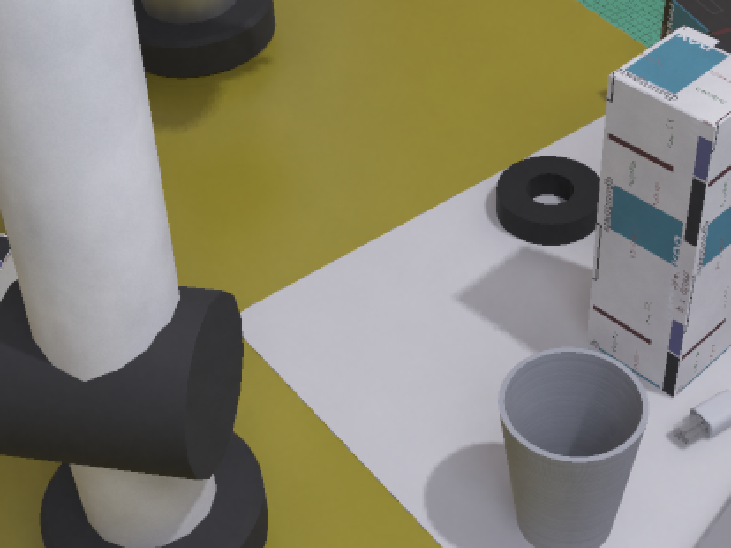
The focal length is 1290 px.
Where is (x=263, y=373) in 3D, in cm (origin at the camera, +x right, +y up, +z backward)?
(-6.1, -6.0, -77.8)

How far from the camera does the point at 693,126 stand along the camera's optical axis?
0.620 metres

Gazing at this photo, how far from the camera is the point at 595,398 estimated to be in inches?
26.12

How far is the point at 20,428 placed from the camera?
58.2 centimetres

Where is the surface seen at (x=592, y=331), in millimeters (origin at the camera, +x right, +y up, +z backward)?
(135, -34, -770)

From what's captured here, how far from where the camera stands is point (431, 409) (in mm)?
749

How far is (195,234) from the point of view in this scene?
0.873 metres

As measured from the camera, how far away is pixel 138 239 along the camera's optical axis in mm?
536

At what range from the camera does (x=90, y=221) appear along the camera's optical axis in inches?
20.33

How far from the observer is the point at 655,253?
690 millimetres

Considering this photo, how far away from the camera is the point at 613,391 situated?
65.2 cm

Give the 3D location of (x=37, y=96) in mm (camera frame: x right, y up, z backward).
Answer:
(-122, 66, -479)
